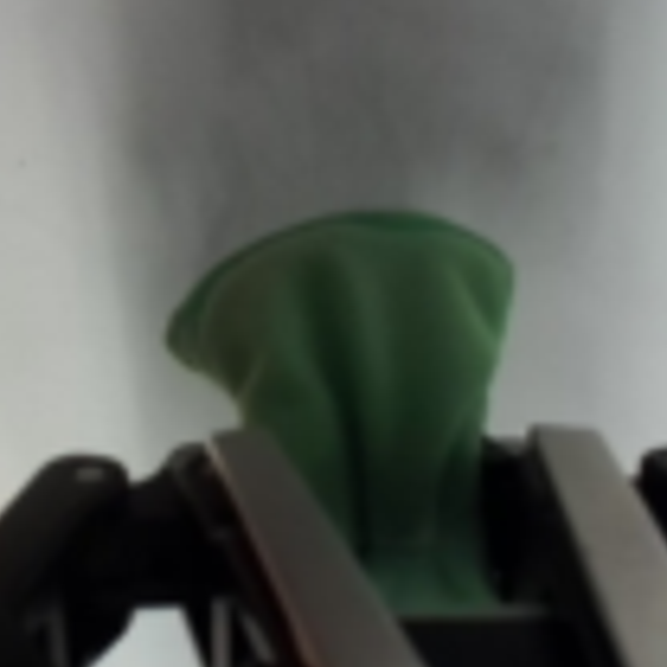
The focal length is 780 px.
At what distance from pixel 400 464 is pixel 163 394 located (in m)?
0.130

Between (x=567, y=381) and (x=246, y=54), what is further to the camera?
(x=567, y=381)

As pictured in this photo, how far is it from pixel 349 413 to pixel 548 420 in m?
0.150

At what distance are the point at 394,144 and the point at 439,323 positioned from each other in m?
0.104

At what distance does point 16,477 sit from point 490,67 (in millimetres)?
195

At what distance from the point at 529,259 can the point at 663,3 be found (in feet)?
0.255

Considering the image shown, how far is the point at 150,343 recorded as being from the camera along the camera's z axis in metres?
0.239

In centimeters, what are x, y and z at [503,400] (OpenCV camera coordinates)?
(5.3, 2.2, 26.7)

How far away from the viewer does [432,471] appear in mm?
135

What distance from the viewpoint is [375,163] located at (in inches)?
9.14

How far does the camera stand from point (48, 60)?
0.205 meters

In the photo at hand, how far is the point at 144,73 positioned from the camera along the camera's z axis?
211 millimetres

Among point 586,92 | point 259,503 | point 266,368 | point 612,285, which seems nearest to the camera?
point 259,503

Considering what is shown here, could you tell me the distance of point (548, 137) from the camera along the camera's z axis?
23.8cm

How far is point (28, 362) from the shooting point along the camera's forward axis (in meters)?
0.235

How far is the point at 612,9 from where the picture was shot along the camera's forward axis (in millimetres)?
228

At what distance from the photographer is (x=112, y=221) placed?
0.736 feet

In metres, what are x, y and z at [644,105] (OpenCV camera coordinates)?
(0.087, -0.066, 0.240)

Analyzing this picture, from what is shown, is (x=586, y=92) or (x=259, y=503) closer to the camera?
(x=259, y=503)

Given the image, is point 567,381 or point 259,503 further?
point 567,381

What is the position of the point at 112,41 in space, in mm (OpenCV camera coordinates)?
(-61, -82, 207)

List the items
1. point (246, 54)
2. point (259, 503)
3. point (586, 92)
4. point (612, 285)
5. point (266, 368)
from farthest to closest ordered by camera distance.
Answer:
point (612, 285) > point (586, 92) > point (246, 54) > point (266, 368) > point (259, 503)

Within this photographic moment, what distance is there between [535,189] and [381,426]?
13.2 cm
